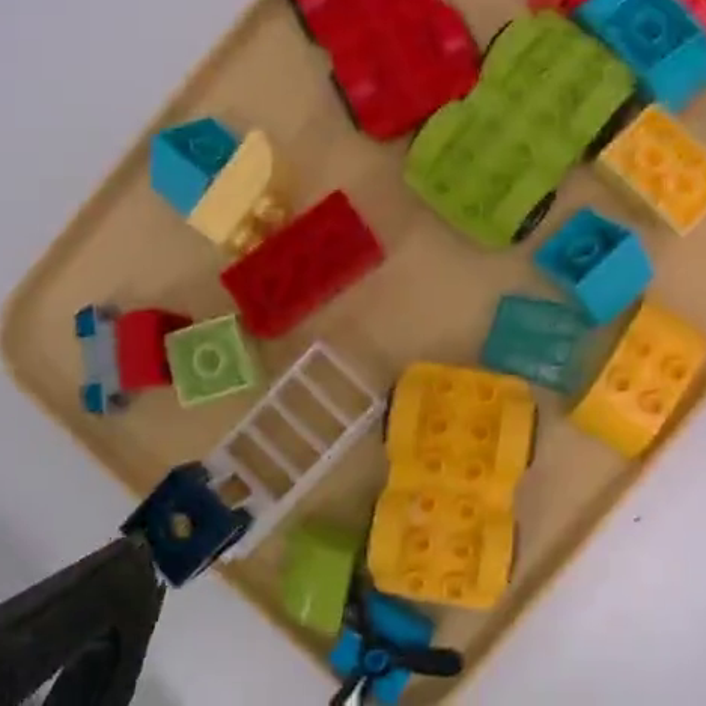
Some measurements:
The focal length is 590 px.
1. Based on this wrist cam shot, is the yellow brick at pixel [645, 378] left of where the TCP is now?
nope
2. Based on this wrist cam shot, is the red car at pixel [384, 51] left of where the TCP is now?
yep
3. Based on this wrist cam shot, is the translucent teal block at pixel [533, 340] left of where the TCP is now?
nope
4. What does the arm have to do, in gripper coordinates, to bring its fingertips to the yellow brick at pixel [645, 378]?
8.4 cm right, then 4.3 cm down, then 13.9 cm forward
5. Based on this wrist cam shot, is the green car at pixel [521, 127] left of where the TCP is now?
nope
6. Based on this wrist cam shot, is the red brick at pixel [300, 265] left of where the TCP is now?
yep
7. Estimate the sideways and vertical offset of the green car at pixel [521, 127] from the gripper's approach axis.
3.5 cm right, then 4.8 cm up
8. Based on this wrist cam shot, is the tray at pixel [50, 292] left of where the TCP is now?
yep
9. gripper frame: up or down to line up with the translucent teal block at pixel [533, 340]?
down
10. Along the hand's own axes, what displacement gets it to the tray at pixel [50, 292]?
18.9 cm left, then 2.7 cm down, then 19.7 cm forward
